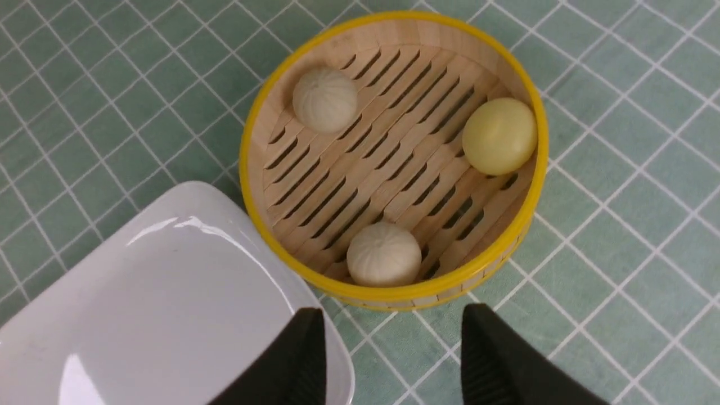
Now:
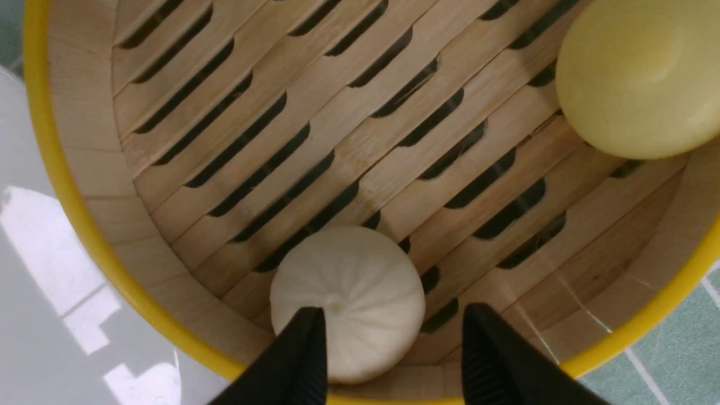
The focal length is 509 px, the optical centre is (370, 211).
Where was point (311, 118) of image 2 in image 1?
[358, 186]
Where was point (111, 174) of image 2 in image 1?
[267, 218]
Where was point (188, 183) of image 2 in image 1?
[300, 224]
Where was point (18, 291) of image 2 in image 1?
[201, 308]
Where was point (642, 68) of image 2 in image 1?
[489, 133]
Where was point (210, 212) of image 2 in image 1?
[311, 236]
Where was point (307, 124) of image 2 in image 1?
[356, 188]
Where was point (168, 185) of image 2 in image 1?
[291, 226]
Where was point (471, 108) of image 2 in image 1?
[431, 170]
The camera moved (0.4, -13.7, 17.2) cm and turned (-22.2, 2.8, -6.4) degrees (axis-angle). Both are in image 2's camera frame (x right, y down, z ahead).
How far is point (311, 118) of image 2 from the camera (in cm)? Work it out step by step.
Match in image 1: (358, 186)
Lens distortion: small
Without the rotation = (358, 186) rotated by (22.2, -2.8, 6.4) degrees = (345, -29)
Shift in y = -29 − 118 = -147 px
Pixels from centre = -29 − 211 = -240 px
Depth = (focal length × move down − pixels from centre × move ahead) ÷ shift = (509 × (-13.7) − (-240) × 17.2) ÷ (-147) = (-6973.3 − (-4128)) ÷ (-147) = -2845.3 ÷ (-147) = 19.4 cm
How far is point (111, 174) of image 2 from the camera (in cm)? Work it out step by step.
Match in image 1: (267, 218)
Lens distortion: small
Without the rotation = (267, 218) rotated by (22.2, -2.8, 6.4) degrees = (243, -4)
Shift in y = -4 − 174 = -178 px
Pixels from centre = -4 − 211 = -215 px
Depth = (focal length × move down − pixels from centre × move ahead) ÷ shift = (509 × (-13.7) − (-215) × 17.2) ÷ (-178) = (-6973.3 − (-3698)) ÷ (-178) = -3275.3 ÷ (-178) = 18.4 cm
